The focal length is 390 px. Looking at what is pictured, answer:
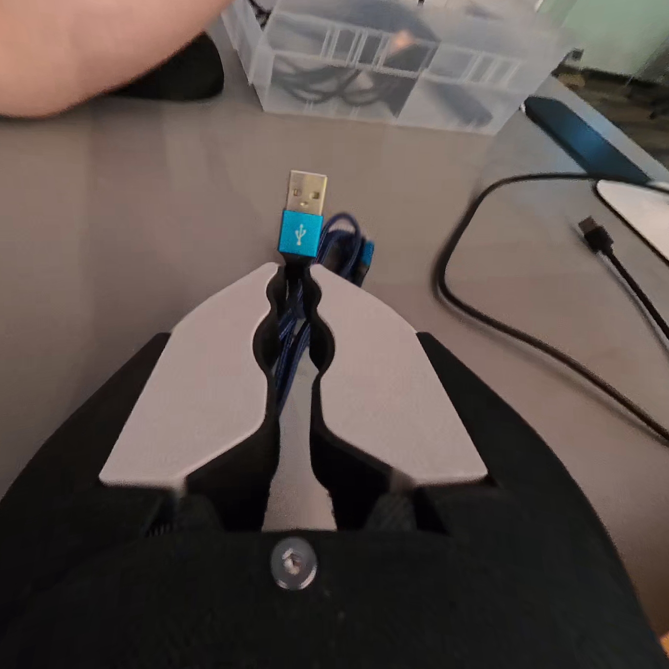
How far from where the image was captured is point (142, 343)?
0.582ft

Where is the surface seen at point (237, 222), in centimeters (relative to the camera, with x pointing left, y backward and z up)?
(6.3, -23.6, 7.2)

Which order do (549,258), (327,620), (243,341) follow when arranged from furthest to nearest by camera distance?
(549,258) → (243,341) → (327,620)

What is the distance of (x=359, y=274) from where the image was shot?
8.81 inches

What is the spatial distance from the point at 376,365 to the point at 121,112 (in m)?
0.29

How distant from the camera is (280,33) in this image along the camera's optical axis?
0.838 ft

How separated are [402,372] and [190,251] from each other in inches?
6.62

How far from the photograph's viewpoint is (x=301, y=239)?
12.7 cm

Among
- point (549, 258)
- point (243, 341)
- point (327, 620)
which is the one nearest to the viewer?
point (327, 620)

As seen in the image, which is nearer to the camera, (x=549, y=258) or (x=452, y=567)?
(x=452, y=567)

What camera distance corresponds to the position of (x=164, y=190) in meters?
0.23

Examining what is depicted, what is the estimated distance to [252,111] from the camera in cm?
30.8

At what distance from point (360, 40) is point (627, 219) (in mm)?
312

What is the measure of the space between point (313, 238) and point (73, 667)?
10.9 centimetres

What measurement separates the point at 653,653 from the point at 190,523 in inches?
2.33

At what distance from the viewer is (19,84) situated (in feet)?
0.61

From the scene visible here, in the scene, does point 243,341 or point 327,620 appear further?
point 243,341

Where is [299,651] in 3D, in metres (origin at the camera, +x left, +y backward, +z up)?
(0.004, -0.047, -0.034)

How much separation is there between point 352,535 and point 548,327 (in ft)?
0.87

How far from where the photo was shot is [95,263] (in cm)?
18.9

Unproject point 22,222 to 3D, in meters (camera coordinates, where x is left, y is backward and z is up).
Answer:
(0.166, -0.186, 0.059)

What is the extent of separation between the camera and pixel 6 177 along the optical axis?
196mm
